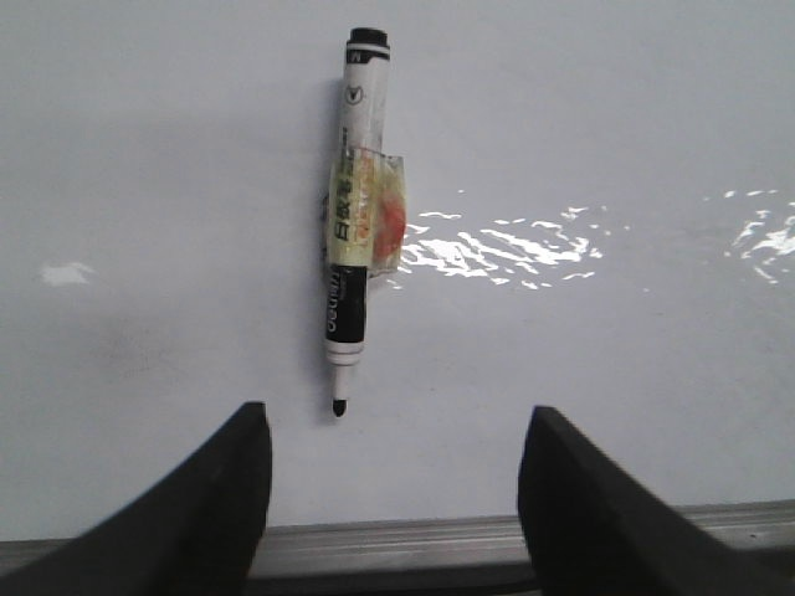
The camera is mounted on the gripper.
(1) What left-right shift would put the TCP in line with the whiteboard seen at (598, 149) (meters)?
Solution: Probably 0.080 m right.
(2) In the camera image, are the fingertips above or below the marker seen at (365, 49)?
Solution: In the camera image, the fingertips are below the marker seen at (365, 49).
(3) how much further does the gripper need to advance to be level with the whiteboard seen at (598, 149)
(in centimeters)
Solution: About 14.4 cm along the axis.
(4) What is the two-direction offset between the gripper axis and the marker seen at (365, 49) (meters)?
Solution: Move 0.009 m left and 0.070 m up.
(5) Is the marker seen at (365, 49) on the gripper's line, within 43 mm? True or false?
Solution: false
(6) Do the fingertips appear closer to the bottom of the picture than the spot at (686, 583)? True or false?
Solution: False.
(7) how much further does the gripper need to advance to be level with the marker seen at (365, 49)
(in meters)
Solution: 0.117 m ahead.
